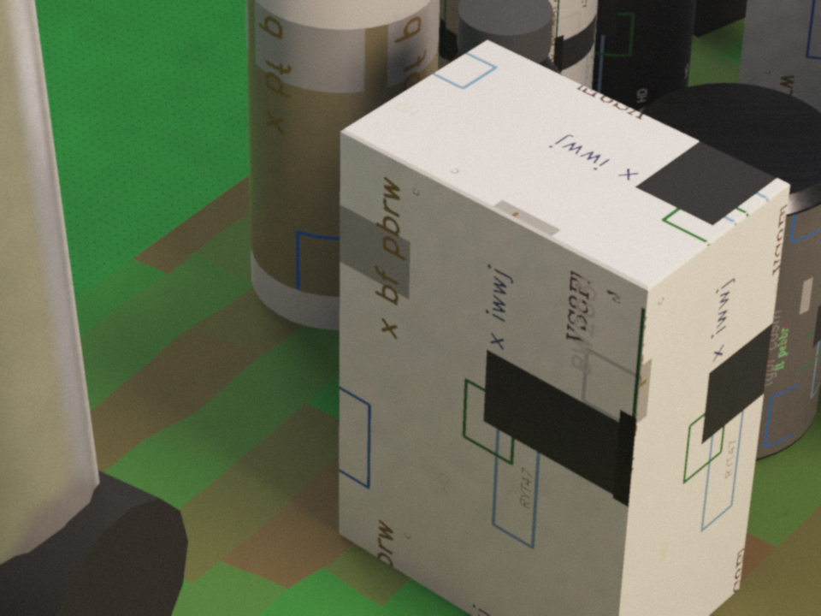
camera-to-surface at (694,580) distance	85.5 cm
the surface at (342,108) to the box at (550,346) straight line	17.3 cm
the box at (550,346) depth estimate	78.7 cm
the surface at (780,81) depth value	101.5 cm
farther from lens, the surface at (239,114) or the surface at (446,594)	the surface at (239,114)
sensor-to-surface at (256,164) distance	96.5 cm
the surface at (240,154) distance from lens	226.6 cm
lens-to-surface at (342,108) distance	92.9 cm
